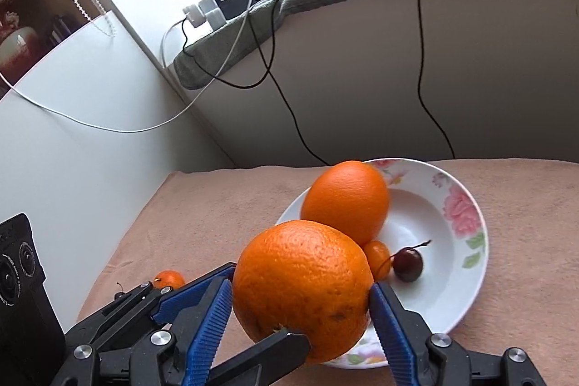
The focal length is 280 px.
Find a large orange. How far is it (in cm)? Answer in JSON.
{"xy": [304, 277], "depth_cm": 11.0}
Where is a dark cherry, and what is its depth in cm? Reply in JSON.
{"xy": [407, 265], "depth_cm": 18.4}
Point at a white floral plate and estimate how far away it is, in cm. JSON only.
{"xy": [432, 205], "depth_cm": 20.5}
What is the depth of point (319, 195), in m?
0.205
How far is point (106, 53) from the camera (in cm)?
39.5
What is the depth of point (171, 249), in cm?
37.9
